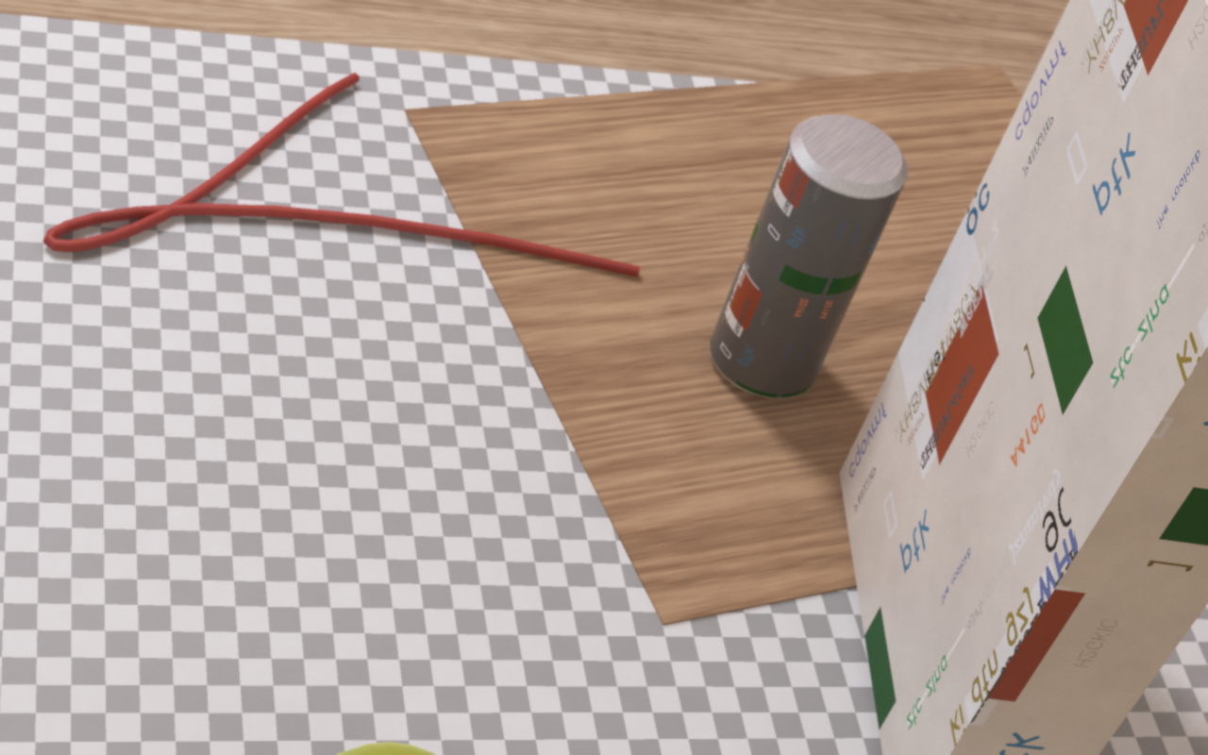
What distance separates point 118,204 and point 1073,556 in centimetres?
48.2

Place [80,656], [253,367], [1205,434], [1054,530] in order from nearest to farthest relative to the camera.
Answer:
1. [1205,434]
2. [1054,530]
3. [80,656]
4. [253,367]

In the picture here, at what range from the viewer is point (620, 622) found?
0.869 metres

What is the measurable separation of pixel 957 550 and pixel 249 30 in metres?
1.524

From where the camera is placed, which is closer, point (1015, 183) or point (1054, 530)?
point (1054, 530)

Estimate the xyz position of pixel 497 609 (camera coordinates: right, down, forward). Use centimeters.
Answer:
(-4.3, 9.4, 85.8)

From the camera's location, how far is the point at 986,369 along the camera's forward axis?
0.801 meters

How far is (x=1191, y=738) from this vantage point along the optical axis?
90.0 centimetres

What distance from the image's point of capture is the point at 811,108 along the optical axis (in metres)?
1.147

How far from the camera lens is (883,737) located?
0.853 metres

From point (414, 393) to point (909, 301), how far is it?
0.886 feet

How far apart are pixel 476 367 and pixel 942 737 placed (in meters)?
0.280

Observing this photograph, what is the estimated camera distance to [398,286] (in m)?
0.974

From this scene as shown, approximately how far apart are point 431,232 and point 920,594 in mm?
305

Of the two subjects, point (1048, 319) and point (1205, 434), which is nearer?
point (1205, 434)

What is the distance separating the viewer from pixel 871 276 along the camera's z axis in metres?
1.060

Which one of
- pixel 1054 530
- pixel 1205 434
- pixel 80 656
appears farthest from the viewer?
pixel 80 656

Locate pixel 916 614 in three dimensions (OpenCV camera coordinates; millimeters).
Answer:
(124, 94, 836)

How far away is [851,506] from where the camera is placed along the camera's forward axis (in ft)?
3.061

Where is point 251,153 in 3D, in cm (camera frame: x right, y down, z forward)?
(-16.8, -10.7, 100.3)

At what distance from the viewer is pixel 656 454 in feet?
3.077

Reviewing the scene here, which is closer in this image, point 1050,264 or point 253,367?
point 1050,264

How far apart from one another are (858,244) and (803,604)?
0.513ft
